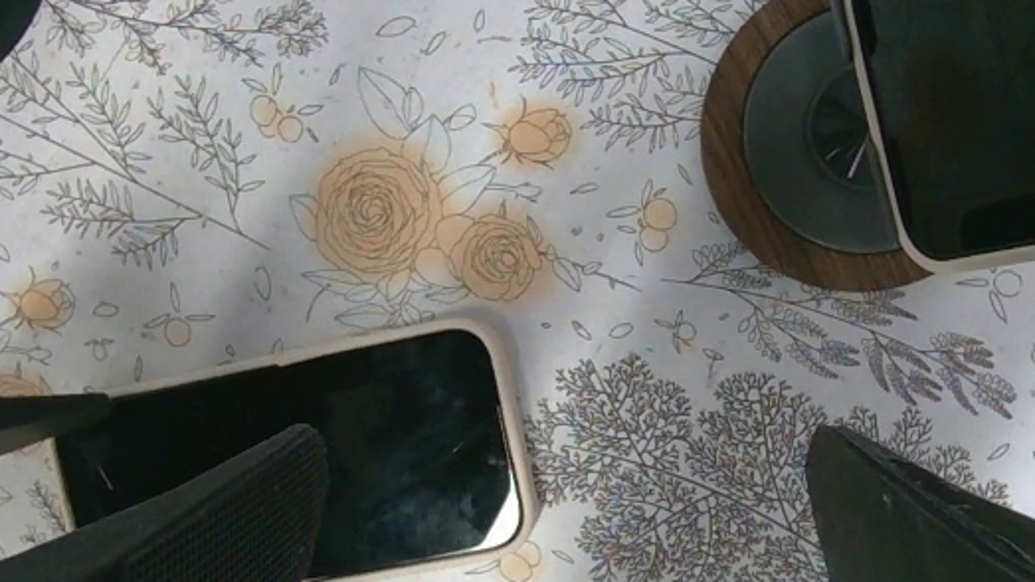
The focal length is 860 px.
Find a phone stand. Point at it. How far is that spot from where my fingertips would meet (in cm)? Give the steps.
Where the fingertips would meet: pixel (567, 446), depth ≈ 14.9 cm
Phone stand: pixel (800, 196), depth ≈ 24.8 cm
Ahead = object depth - fingertip depth = 24.8 - 14.9 = 9.9 cm
Right of the fingertips ≈ 6.7 cm
Down from the fingertips ≈ -6.0 cm
Straight-line distance = √(ahead² + right² + down²) = √(9.9² + 6.7² + (-6.0)²) = 13.4 cm
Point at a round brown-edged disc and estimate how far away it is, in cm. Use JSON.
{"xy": [828, 270], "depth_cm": 25.3}
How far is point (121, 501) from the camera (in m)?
0.277
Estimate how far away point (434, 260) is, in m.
0.269
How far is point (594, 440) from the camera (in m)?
0.270
